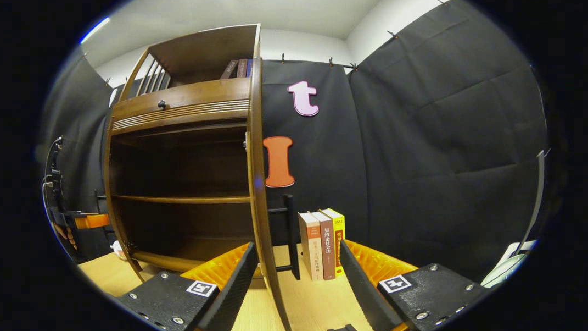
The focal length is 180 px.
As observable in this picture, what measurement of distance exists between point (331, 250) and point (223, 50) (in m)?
1.17

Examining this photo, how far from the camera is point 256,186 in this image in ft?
0.57

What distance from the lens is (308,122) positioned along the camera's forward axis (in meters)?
1.12

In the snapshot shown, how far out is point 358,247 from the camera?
125 mm

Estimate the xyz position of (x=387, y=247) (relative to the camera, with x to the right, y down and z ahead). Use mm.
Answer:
(607, 609, 915)

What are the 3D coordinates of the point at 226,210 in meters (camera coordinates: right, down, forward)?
(-0.339, 0.257, 0.811)

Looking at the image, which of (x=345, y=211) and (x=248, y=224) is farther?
(x=345, y=211)

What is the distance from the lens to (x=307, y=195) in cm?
107.8

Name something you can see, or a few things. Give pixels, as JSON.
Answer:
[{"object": "table", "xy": [314, 306]}]

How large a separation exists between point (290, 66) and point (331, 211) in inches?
47.05

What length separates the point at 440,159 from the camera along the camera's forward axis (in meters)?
0.62

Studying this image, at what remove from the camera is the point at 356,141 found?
3.765 feet

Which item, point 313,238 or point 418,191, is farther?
point 418,191

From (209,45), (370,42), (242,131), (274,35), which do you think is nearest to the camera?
(242,131)

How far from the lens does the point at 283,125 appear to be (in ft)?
3.58

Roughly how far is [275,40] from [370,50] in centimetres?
127.0

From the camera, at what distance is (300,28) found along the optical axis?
73.28 inches

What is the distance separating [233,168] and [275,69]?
90.9cm
